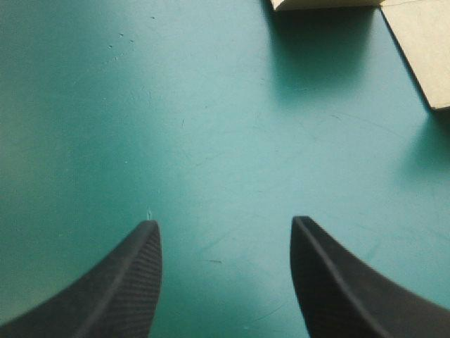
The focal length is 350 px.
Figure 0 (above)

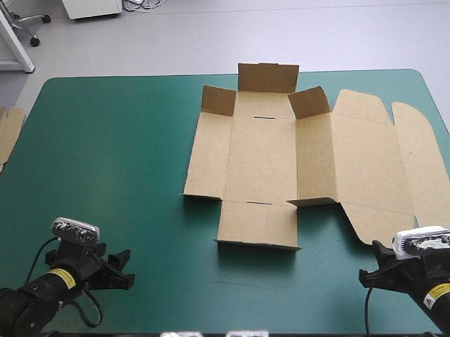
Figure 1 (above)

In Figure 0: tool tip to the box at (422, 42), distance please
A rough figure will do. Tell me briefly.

26 centimeters from the fingertips.

